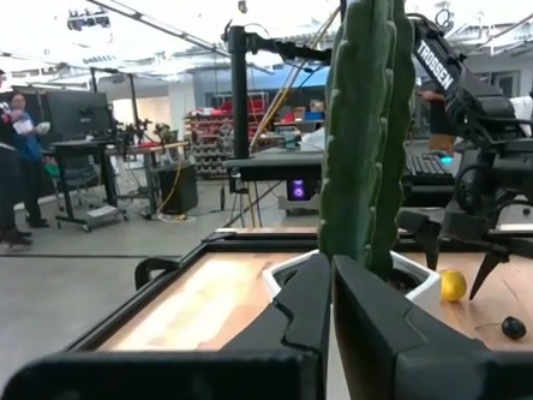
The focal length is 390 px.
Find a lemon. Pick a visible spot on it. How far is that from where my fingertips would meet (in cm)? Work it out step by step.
Where the fingertips would meet: at (331, 271), depth ≈ 11.0 cm
Lemon: at (454, 287), depth ≈ 58.7 cm
Forward = object depth - fingertip depth = 58.7 - 11.0 = 47.7 cm
Right of the fingertips ≈ 23.1 cm
Down from the fingertips ≈ 10.9 cm
Distance = √(forward² + right² + down²) = √(47.7² + 23.1² + 10.9²) = 54.1 cm
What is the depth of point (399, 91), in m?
0.289
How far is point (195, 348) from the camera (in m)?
0.499
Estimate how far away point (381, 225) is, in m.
0.311
